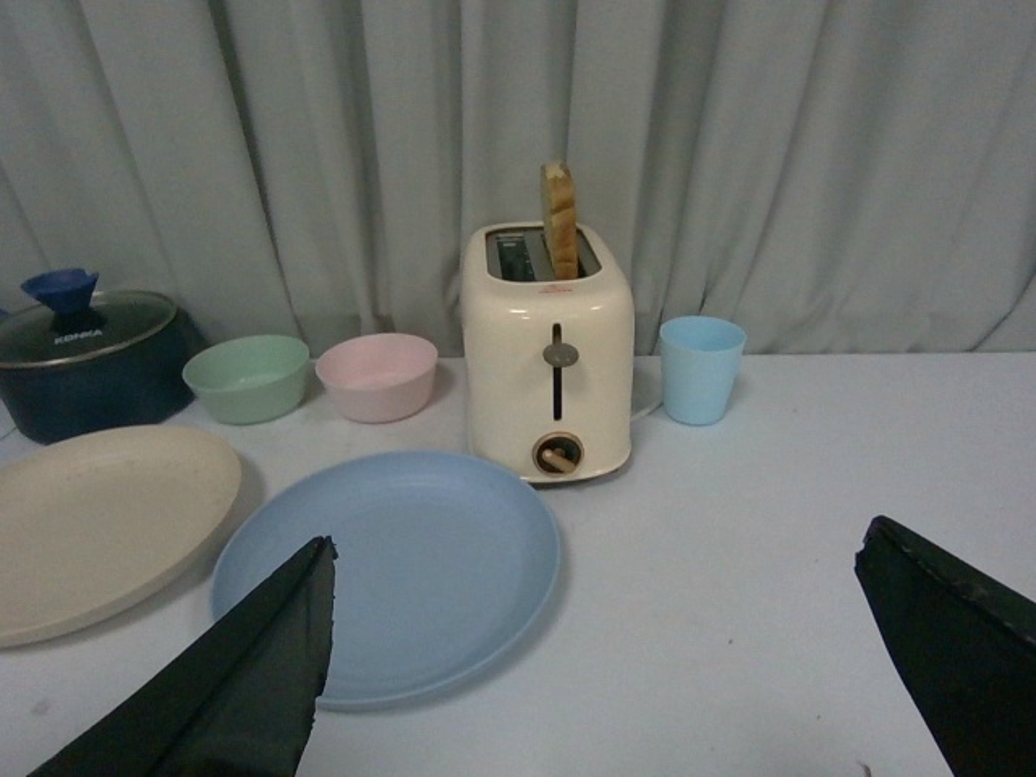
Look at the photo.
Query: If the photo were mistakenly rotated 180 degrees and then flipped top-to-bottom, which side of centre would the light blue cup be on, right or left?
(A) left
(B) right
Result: (A) left
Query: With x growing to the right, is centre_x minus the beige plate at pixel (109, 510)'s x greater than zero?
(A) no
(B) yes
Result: (B) yes
